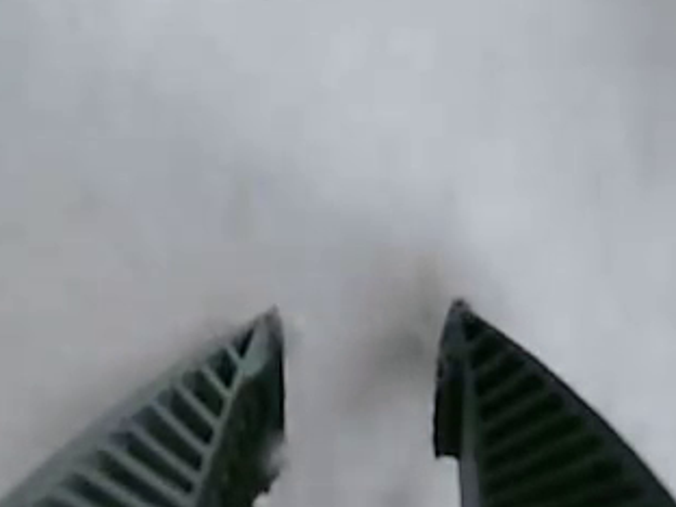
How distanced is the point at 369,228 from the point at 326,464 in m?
0.035

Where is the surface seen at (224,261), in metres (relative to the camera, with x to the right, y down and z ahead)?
(-0.016, 0.001, 0.140)

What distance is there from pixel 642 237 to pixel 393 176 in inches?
1.34

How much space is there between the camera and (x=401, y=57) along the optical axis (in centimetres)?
13.1

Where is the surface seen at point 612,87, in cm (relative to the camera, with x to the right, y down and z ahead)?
(3.6, -2.2, 12.7)

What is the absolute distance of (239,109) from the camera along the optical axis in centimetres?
13.6

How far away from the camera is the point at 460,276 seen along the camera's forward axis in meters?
0.135

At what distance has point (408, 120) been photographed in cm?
13.2

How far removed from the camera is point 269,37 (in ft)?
0.436

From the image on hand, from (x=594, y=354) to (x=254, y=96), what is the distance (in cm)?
5.8

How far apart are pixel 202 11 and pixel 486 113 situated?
4.2 centimetres

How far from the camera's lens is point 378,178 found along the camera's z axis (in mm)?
134

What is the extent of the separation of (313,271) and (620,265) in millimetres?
42

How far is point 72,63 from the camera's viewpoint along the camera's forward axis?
0.138 meters

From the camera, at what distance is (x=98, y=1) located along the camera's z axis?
0.446ft

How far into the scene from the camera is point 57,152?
0.462 feet

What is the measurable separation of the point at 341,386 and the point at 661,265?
0.047 meters

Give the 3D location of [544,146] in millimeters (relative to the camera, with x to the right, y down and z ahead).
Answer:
(28, -14, 130)
